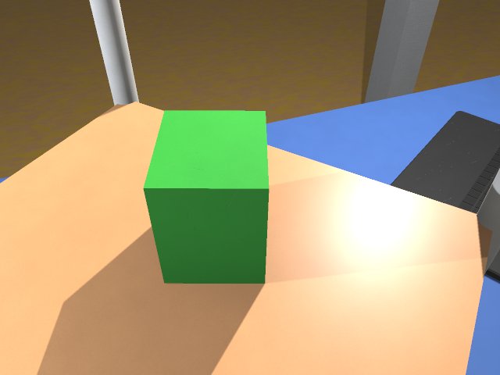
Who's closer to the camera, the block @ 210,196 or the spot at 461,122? The block @ 210,196.
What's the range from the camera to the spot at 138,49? Roughly 253.3 cm.
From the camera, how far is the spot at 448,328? Roughly 19.4 cm.
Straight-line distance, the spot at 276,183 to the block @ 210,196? Roughly 9.9 cm.
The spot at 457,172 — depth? Roughly 70.8 cm.
